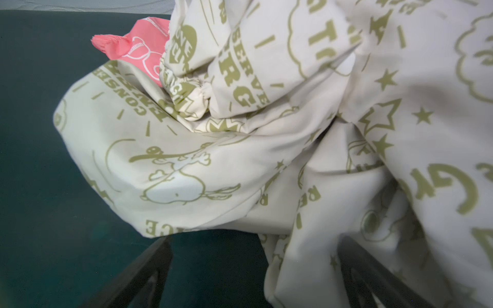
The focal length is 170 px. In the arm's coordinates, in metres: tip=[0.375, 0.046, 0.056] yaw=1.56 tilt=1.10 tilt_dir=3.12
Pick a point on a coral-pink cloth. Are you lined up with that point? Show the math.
Coral-pink cloth: at (137, 48)
Where the gripper would land if lowered straight down: (245, 259)
Offset right in the image ≈ -0.132 m
Offset up in the image ≈ 0.203 m
Image right, in the arm's axes = (cos(yaw), sin(yaw)) = (cos(1.56), sin(1.56)) = (0.011, 1.000)
Image up, in the arm's axes = (-sin(yaw), cos(yaw)) = (-1.000, 0.011)
Move = offset right * image right + offset up * image up = -0.132 * (0.011, 1.000) + 0.203 * (-1.000, 0.011) = (-0.204, -0.130) m
New position = tip + move = (0.375, 0.046) + (-0.204, -0.130) = (0.171, -0.084) m
Distance to move = sqrt((-0.204)^2 + (-0.130)^2) = 0.242 m
Lined up (within 0.02 m)? 0.242 >= 0.02, so no
